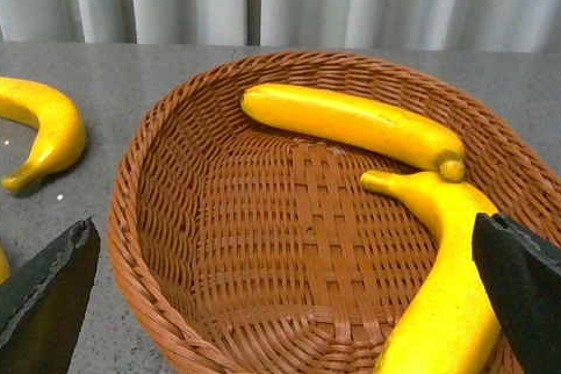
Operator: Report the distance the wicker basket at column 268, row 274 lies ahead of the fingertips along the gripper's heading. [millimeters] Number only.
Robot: 117
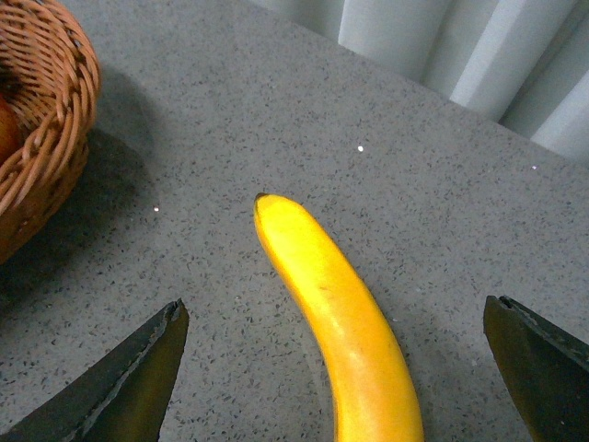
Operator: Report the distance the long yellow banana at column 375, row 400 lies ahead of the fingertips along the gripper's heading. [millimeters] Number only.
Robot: 17
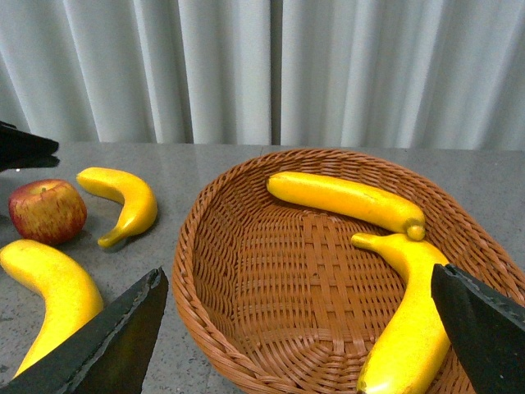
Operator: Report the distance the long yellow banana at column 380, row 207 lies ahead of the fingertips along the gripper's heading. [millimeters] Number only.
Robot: 213
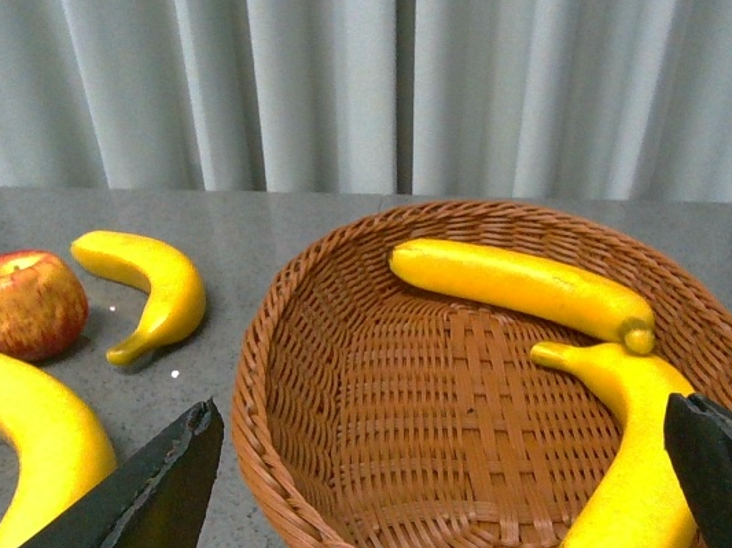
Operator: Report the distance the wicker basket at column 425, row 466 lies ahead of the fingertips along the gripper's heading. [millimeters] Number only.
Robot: 117
